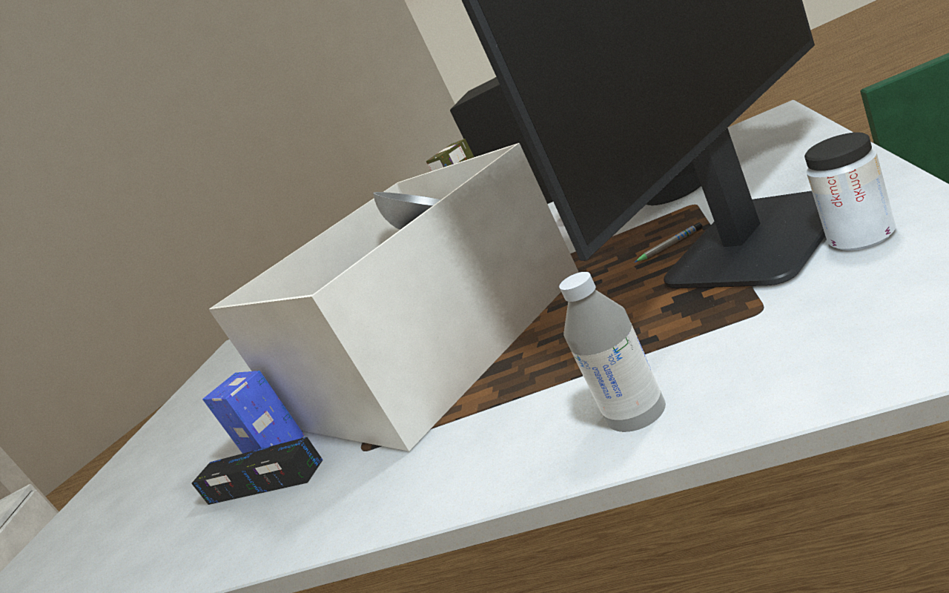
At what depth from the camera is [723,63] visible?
0.78 meters

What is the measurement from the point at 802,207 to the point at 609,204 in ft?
1.12

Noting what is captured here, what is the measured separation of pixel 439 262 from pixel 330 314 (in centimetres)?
16.9

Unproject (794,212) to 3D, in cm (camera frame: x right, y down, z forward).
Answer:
(40.6, -10.7, 83.1)

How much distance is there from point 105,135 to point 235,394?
3.80 m

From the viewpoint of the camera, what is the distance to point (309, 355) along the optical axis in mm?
797

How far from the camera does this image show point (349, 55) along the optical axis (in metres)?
5.50

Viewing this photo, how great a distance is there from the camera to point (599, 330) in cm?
58.3

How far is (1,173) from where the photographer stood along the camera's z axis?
3552 mm

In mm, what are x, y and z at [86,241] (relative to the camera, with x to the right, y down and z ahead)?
(-2264, -322, 3822)

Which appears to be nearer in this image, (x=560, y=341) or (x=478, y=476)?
(x=478, y=476)

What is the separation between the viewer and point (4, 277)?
3.50 metres

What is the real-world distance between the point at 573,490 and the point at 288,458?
39.6 cm

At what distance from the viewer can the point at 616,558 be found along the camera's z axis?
1371 millimetres

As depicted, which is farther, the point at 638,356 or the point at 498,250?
the point at 498,250

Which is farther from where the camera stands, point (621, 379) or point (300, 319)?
point (300, 319)

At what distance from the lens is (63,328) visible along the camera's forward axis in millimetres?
3678
